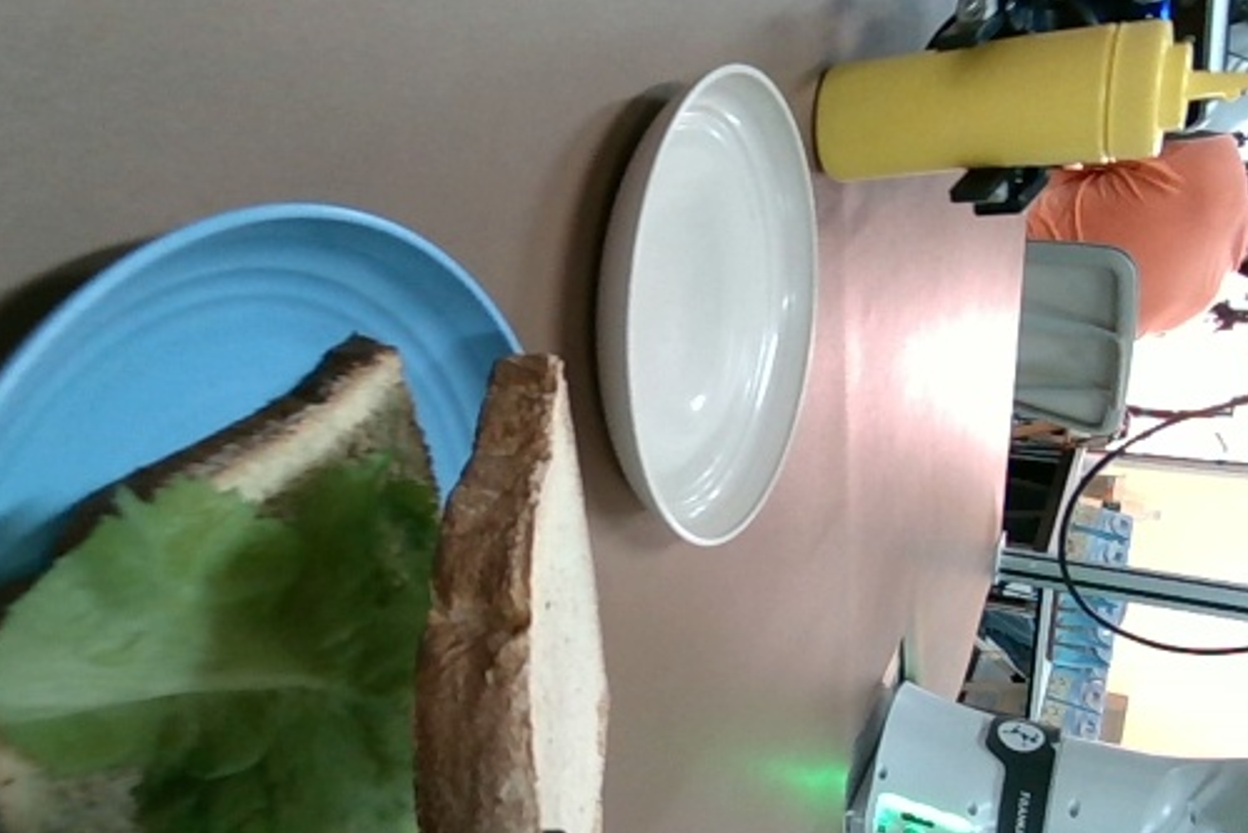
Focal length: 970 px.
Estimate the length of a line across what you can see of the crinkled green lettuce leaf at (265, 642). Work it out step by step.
Physical size ≈ 9.9 cm
Edge pixels: (141, 816), (389, 471)
Apparent size = sqrt((389 - 141)^2 + (816 - 471)^2) = 425 px
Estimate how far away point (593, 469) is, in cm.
38.8
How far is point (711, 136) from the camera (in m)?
0.410
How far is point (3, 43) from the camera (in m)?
0.180
